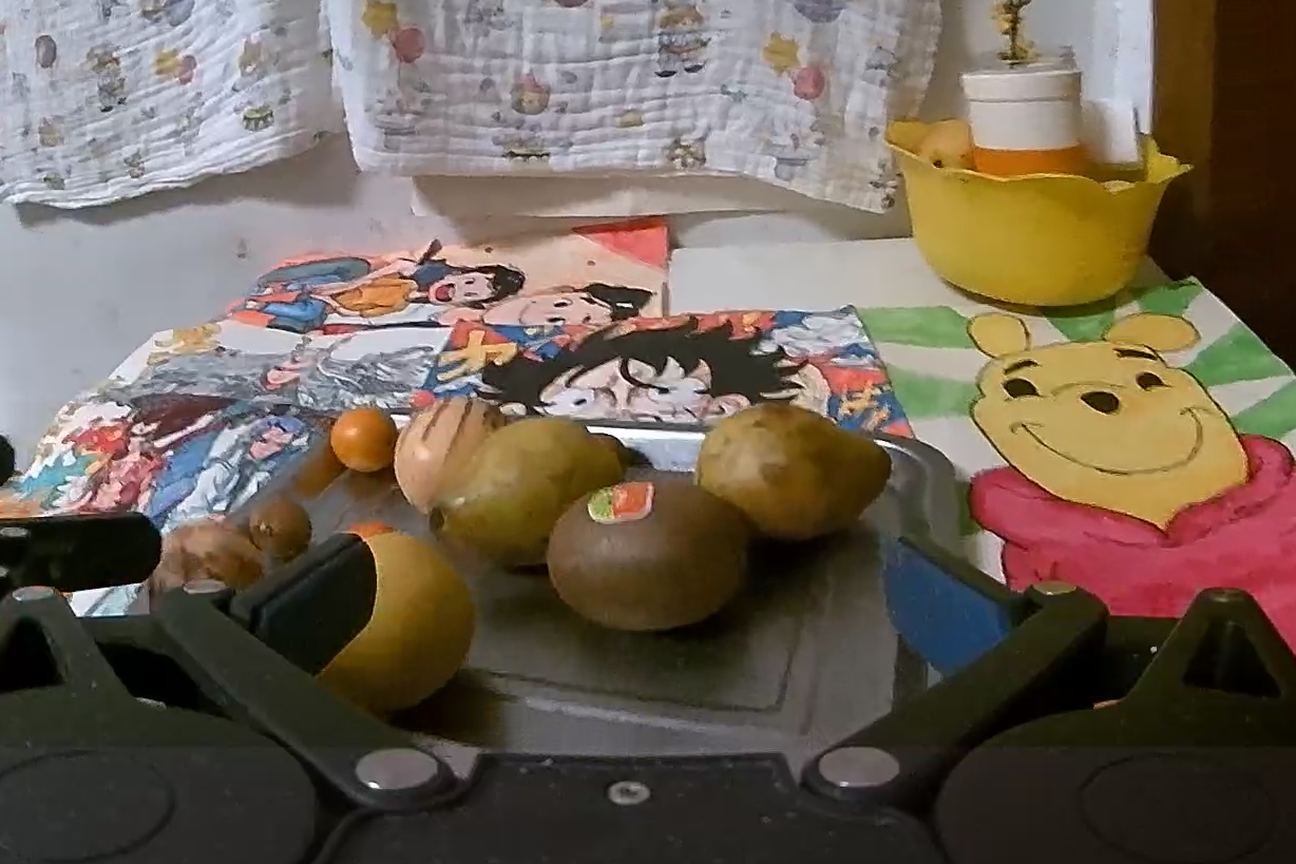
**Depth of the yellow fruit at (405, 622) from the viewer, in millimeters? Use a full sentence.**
In this image, the depth of the yellow fruit at (405, 622) is roughly 213 millimeters.

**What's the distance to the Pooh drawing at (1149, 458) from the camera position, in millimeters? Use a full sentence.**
The distance between the lens and the Pooh drawing at (1149, 458) is 316 millimeters.

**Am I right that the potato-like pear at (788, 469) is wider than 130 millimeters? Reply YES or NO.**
NO

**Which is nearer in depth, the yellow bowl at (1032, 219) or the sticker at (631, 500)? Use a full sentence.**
Of the sticker at (631, 500) and the yellow bowl at (1032, 219), the one nearer the lens is the sticker.

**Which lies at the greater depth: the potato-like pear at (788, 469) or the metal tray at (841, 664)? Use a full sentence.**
Between the metal tray at (841, 664) and the potato-like pear at (788, 469), the one that lies farther from the camera is the potato-like pear.

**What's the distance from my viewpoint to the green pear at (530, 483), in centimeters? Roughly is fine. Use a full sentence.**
Along the camera's viewing axis, the green pear at (530, 483) is 28 centimeters out.

